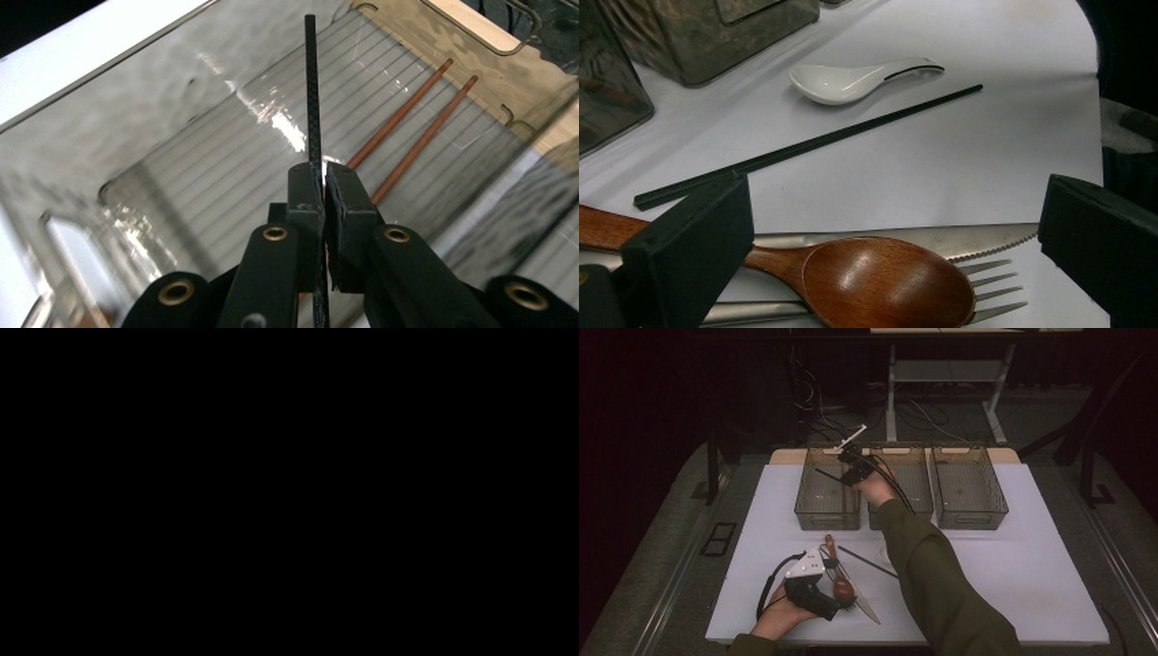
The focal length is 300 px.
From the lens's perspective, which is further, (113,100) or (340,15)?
(340,15)

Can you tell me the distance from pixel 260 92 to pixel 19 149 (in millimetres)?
139

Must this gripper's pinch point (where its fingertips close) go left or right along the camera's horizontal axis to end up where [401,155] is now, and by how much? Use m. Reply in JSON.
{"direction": "right", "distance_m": 0.066}

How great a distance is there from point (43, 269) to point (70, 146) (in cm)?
7.2

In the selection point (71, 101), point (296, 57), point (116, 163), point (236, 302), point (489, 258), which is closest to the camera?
point (236, 302)

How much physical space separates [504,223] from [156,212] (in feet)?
0.708

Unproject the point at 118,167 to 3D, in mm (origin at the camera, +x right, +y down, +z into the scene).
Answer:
(-113, 2, 194)

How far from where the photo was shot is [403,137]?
0.657 ft

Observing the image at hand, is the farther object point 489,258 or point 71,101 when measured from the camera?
point 489,258

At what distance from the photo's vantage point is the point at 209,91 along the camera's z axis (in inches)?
7.88

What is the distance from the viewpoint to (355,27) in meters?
0.234

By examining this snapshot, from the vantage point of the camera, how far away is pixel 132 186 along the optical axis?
19.7 centimetres

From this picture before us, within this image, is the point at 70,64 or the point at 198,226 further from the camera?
the point at 70,64

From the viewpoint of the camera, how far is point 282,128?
206 millimetres

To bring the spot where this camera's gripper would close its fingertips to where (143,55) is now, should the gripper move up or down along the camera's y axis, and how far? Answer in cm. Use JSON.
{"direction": "up", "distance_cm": 6.1}

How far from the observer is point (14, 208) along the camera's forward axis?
0.119m

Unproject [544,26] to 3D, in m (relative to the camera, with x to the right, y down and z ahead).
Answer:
(0.137, -0.074, 0.159)

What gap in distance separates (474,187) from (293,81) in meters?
0.141

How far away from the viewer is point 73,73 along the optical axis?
0.234 m

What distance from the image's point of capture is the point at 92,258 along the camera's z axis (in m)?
0.182

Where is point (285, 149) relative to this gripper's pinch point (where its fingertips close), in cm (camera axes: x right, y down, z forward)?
(-1.1, -1.6, 8.8)

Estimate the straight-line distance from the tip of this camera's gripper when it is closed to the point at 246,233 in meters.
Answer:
0.087

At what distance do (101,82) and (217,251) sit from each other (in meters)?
0.111

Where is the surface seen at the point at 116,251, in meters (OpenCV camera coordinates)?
(-0.107, 0.055, 0.183)

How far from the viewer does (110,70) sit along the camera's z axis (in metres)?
0.143

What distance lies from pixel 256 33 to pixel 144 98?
8.0 centimetres

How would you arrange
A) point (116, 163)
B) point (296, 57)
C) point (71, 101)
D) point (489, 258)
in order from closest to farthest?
point (71, 101)
point (489, 258)
point (116, 163)
point (296, 57)
